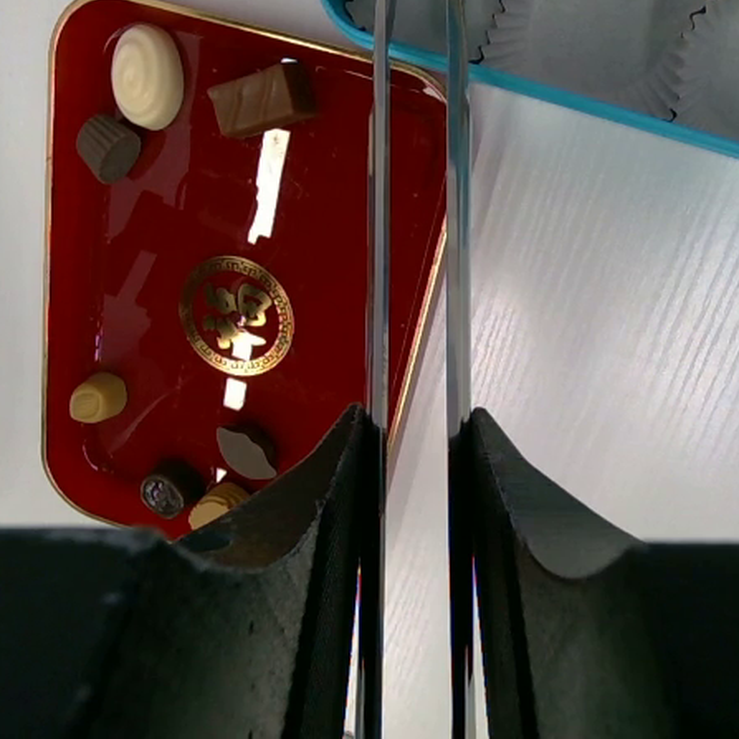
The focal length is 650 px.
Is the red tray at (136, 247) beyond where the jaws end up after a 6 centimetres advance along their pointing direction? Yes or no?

Yes

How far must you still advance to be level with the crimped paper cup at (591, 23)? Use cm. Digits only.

14.5

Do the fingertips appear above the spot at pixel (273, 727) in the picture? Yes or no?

Yes

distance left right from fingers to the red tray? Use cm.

left: 12.9

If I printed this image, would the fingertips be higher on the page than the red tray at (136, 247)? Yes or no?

No

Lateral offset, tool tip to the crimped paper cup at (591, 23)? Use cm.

right: 5.7

